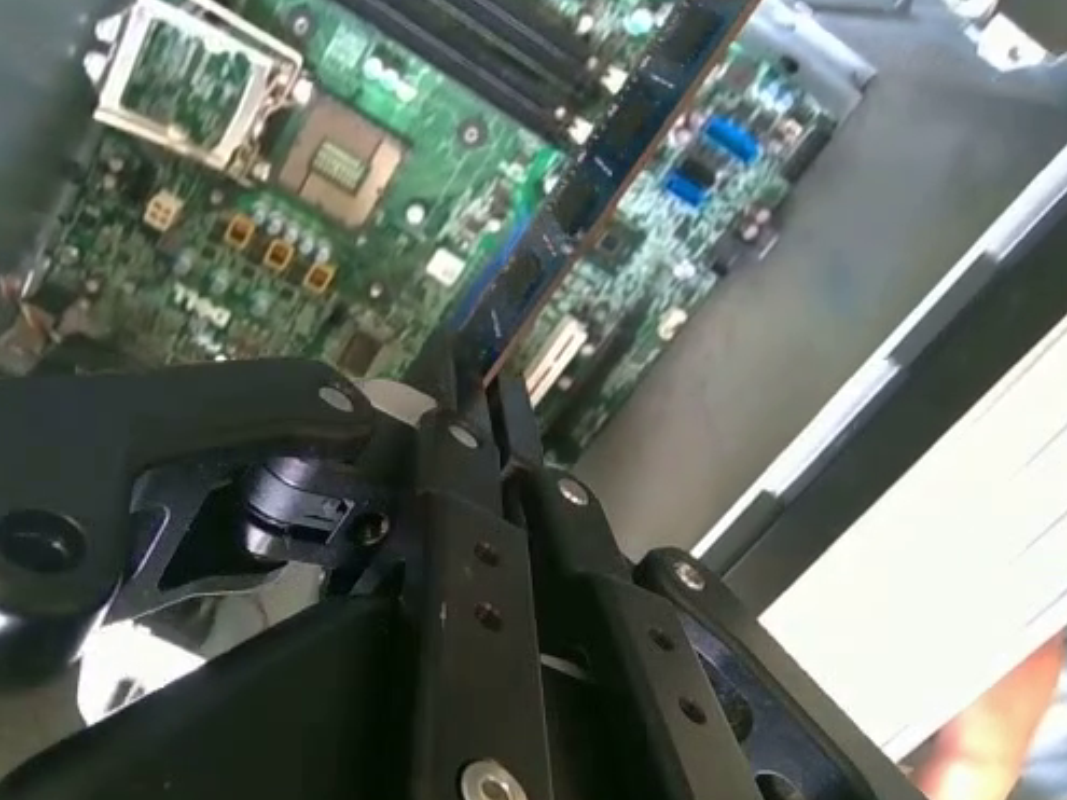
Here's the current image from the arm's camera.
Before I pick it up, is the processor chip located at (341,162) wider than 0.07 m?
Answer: No
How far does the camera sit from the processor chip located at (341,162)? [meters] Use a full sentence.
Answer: From the viewpoint of this photo, the processor chip located at (341,162) is 0.340 m away.
